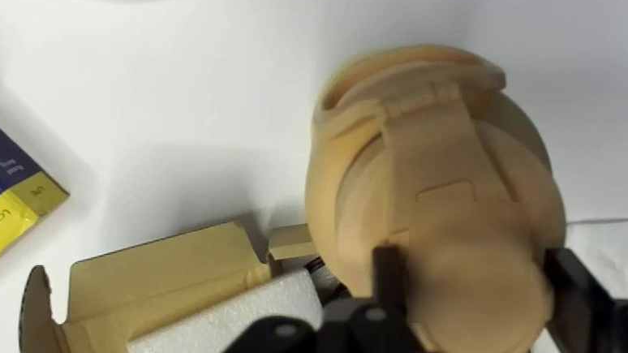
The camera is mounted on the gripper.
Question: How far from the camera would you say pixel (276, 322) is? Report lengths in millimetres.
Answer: Maybe 118 millimetres.

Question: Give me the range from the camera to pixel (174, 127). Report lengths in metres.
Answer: Approximately 0.40 metres.

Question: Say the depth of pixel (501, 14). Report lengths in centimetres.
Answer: Pixel (501, 14) sits about 38 centimetres away.

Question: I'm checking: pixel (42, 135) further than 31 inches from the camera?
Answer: No.

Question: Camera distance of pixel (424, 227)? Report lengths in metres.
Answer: 0.15 metres, roughly.

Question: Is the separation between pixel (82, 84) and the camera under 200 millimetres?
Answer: No.

